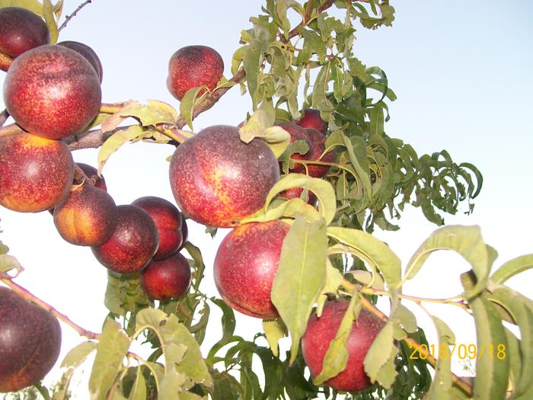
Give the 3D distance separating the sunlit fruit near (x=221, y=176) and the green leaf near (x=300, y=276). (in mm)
98 mm
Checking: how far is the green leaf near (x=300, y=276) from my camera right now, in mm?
459 mm
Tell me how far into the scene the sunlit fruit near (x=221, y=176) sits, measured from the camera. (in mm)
518 mm
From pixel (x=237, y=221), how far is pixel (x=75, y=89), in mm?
158 mm
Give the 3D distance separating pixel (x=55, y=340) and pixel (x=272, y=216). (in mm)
197 mm
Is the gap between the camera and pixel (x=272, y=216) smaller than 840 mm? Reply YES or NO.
YES
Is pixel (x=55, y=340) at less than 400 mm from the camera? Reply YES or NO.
NO
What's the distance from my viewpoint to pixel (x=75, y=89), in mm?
574 mm
